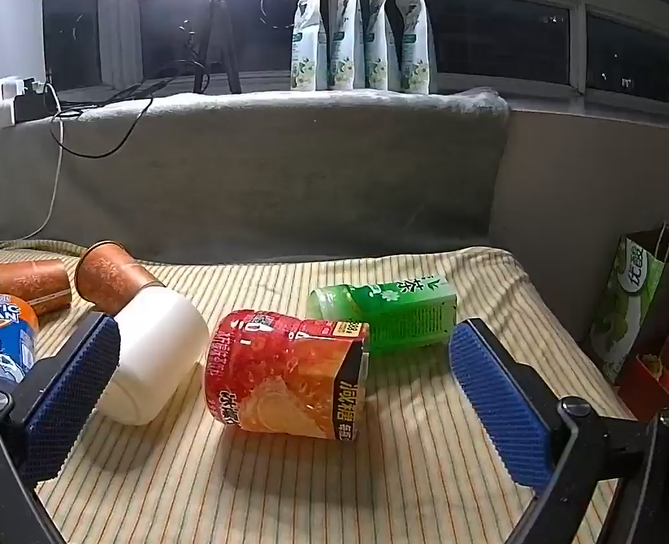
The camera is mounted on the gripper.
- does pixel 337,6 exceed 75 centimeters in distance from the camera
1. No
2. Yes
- 1
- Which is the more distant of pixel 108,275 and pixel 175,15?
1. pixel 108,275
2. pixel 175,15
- 2
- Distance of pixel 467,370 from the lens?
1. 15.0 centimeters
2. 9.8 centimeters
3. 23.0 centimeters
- 2
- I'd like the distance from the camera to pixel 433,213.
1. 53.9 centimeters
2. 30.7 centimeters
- 1
